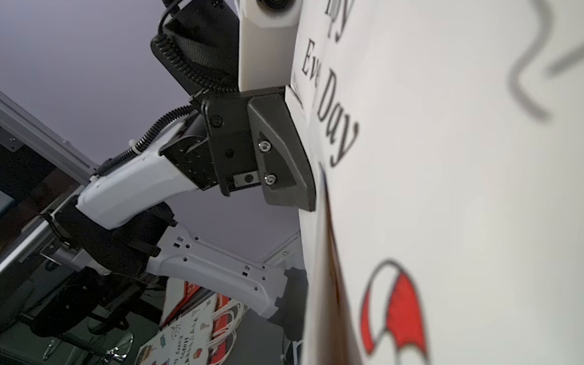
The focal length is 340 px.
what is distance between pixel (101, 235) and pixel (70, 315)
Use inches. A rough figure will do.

50 inches.

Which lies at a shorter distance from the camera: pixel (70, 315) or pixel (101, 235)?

Pixel (101, 235).

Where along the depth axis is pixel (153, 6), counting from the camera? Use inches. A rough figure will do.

25 inches.

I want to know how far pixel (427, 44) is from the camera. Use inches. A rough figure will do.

2 inches.

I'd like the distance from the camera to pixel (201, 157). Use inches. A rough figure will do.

13 inches.

